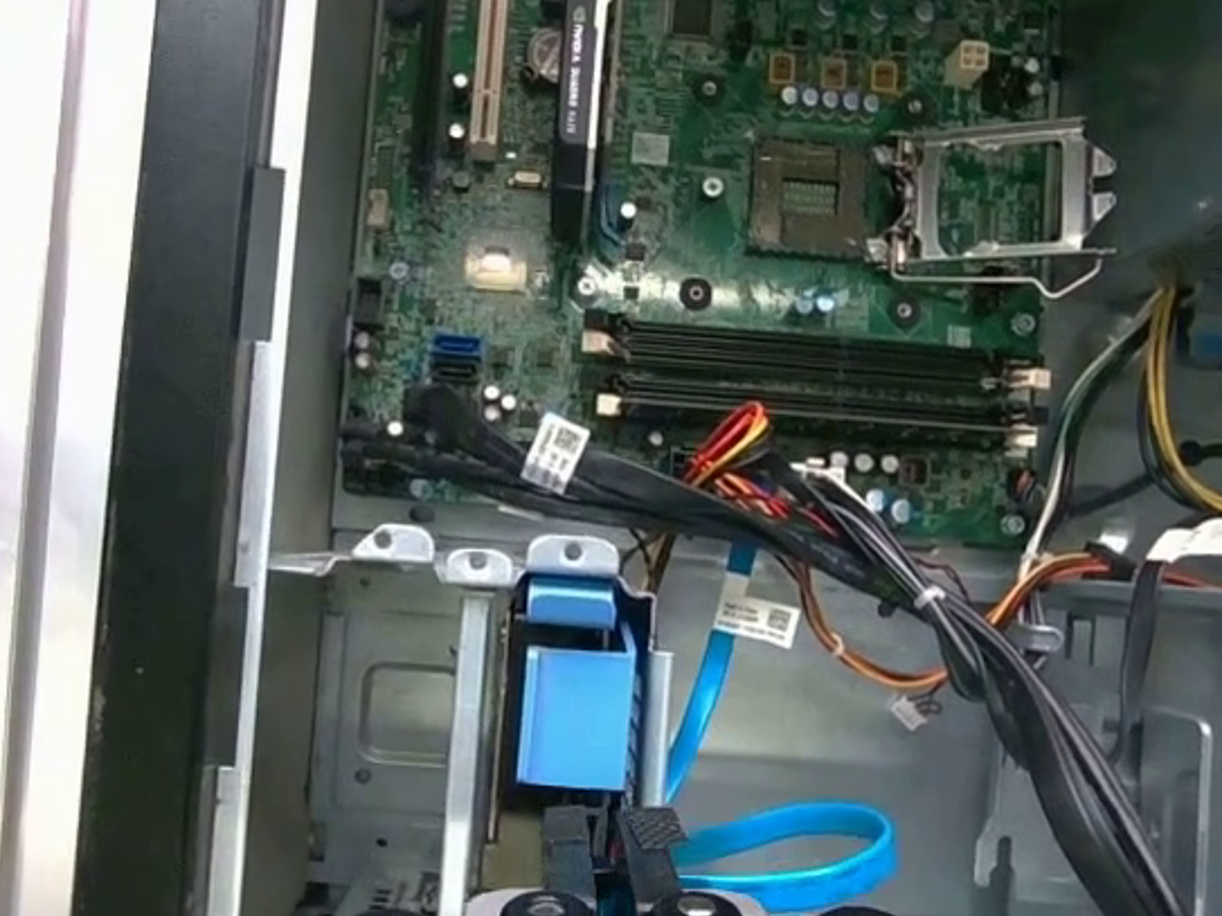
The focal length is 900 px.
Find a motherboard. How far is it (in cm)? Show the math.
Position in the image: (676, 192)
Edge pixels: (364, 188), (1093, 262)
Size in pixels = sqrt((1093 - 364)**2 + (262 - 188)**2) = 733 px
Real size ~ 25.1 cm
Distance = focal length * real size / size in pixels = 900 * 25.1 / 733 = 30.8 cm
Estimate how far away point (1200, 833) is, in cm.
22.8
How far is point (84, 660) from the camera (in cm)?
32.9
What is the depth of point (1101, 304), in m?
0.329
